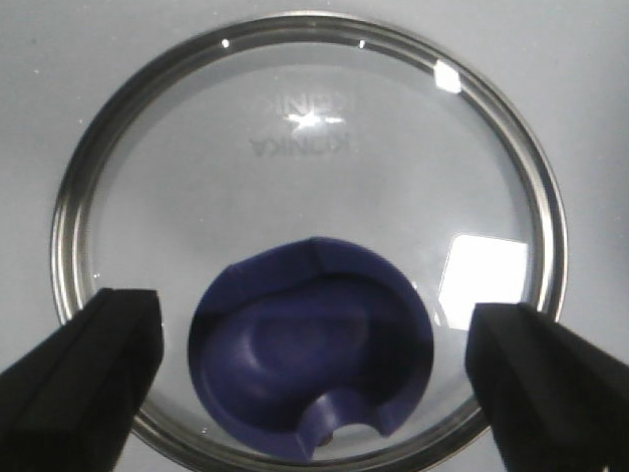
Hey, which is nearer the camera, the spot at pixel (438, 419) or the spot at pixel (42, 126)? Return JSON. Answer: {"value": "spot at pixel (42, 126)"}
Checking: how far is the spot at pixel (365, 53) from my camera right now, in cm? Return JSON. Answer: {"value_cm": 15.9}
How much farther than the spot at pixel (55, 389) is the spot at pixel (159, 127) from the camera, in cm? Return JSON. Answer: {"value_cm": 9.3}
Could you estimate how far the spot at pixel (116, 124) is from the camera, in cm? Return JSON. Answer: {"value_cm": 16.4}
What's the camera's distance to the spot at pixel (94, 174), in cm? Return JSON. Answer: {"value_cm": 16.8}
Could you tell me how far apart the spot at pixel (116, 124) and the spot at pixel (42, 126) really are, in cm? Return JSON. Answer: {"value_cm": 2.6}
